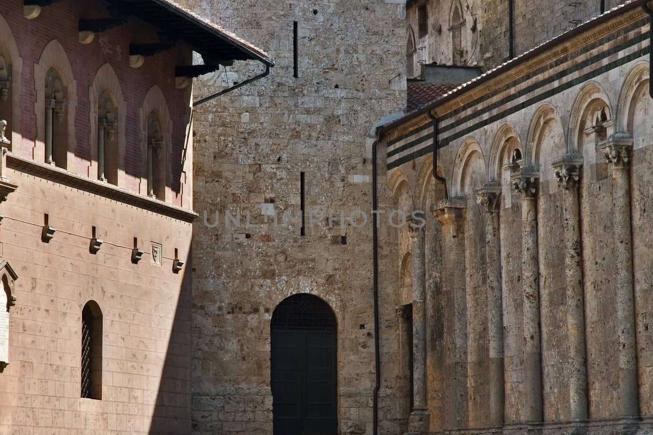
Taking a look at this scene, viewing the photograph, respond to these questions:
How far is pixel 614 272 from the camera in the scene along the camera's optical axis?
22651 mm

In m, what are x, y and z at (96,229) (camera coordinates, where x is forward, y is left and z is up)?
(24.83, 3.82, -0.19)

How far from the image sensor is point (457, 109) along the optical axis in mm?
28069

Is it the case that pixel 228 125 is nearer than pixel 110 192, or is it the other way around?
pixel 110 192

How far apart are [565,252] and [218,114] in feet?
28.6

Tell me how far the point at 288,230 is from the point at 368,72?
146 inches

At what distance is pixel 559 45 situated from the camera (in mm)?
24283

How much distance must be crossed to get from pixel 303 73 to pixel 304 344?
17.9 feet

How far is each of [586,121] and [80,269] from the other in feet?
27.8

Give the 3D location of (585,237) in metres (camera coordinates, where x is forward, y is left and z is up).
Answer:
(23.63, -4.08, -0.32)

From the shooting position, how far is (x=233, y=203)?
96.8 ft

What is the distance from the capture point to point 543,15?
32.0 metres

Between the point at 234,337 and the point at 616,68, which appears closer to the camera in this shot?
the point at 616,68

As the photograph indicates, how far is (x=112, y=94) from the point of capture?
25.7 m

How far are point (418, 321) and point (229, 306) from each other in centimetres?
368

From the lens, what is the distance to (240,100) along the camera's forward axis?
29952mm

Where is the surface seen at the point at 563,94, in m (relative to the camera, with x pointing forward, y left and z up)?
(24.39, -3.85, 2.00)

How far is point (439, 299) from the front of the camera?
28303mm

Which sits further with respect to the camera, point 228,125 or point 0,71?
point 228,125

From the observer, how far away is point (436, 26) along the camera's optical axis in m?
38.5

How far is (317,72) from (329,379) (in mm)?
6193
